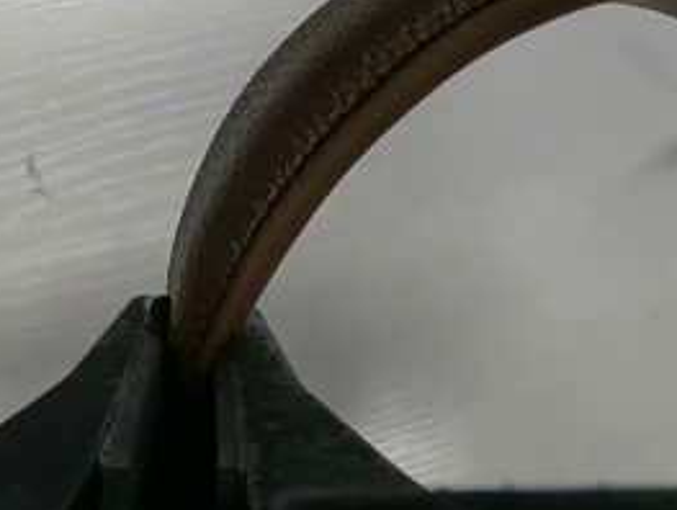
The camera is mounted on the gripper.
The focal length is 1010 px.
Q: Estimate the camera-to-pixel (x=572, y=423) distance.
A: 339mm
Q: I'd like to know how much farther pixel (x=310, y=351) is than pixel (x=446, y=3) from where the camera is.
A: 174mm
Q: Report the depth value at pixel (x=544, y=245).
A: 332mm
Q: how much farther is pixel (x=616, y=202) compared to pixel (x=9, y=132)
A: 93mm
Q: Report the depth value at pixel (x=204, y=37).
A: 277mm
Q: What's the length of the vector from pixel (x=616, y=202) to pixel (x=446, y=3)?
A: 239mm
